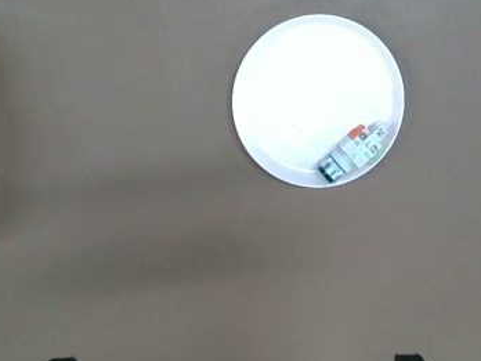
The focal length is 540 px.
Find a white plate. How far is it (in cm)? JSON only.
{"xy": [319, 78], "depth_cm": 58.3}
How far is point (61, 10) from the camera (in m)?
0.57
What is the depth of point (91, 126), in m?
0.60
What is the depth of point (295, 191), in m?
0.61
